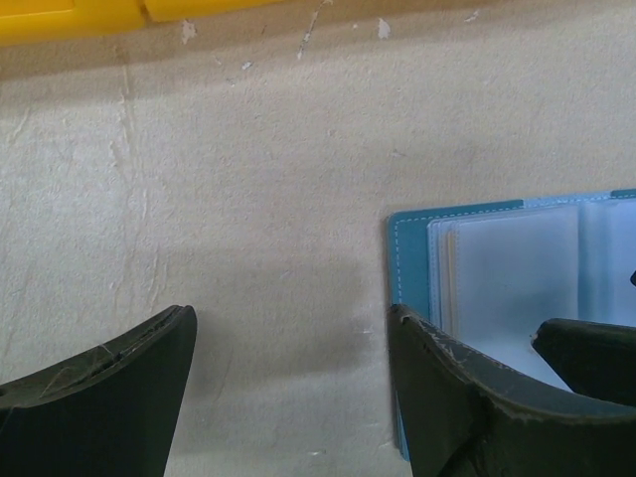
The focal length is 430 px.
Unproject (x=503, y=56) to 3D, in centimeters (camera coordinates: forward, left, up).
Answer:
(17.0, -7.3, 7.2)

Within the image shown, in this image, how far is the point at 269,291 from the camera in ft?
0.53

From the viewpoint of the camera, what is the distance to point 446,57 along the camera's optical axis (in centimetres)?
16.5

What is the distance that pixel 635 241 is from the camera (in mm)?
187

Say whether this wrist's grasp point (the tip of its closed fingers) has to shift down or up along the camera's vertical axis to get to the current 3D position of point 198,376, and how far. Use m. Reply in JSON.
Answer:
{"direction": "down", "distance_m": 0.026}

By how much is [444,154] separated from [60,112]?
140 mm

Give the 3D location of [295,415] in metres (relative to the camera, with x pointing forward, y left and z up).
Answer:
(0.169, 0.009, -0.071)

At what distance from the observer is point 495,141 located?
0.17m

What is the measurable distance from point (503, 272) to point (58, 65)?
0.602 feet

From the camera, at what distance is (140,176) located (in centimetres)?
14.9

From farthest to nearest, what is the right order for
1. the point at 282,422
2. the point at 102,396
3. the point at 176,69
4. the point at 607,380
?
the point at 282,422
the point at 176,69
the point at 607,380
the point at 102,396

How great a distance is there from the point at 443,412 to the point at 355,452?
0.331 feet

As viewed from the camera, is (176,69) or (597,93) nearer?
(176,69)

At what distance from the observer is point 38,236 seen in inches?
5.69

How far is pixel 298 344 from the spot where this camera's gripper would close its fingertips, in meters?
0.02

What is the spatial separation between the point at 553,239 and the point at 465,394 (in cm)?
13.0

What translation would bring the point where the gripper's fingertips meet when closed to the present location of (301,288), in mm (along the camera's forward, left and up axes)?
(16, -3, 7)

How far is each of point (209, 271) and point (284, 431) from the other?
7.1 centimetres

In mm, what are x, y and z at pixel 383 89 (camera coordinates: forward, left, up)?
(162, -25, 56)

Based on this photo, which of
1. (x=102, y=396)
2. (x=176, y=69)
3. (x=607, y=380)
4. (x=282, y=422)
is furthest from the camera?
(x=282, y=422)

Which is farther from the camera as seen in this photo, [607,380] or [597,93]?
[597,93]

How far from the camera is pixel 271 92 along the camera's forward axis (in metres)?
0.15

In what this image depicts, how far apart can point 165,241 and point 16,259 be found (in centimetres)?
5.0

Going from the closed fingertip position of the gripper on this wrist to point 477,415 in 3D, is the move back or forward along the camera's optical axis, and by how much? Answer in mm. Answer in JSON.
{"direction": "back", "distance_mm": 75}

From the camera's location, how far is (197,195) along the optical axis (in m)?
0.15

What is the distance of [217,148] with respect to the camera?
15.3 centimetres
